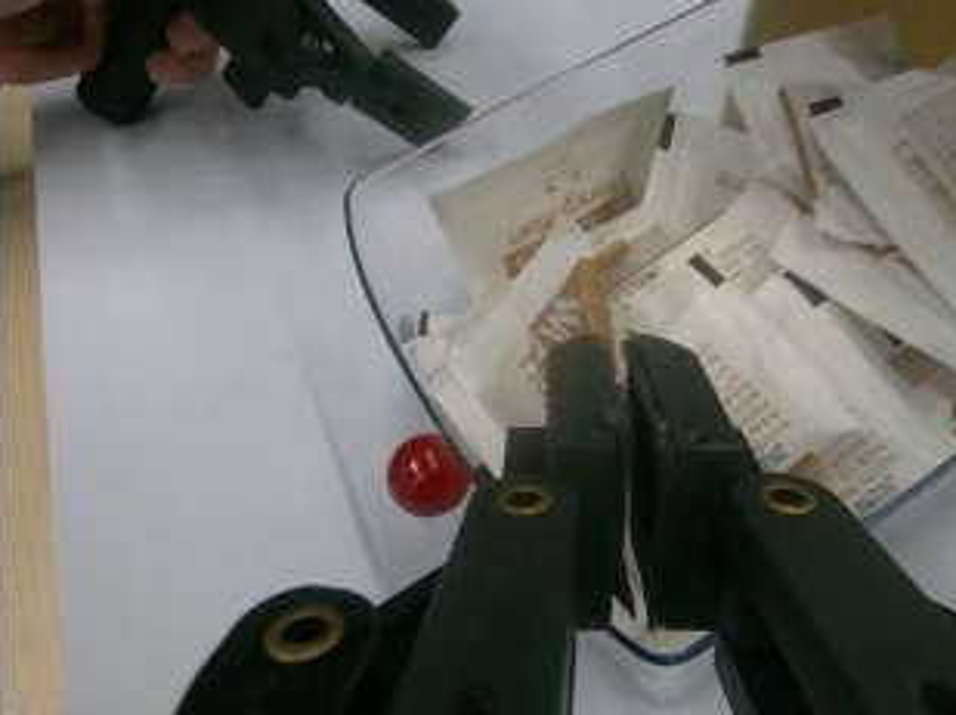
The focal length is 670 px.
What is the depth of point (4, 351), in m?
0.216
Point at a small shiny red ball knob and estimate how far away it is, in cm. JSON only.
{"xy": [425, 475], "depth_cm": 13.4}
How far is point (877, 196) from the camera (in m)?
0.134
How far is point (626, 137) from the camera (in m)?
0.176
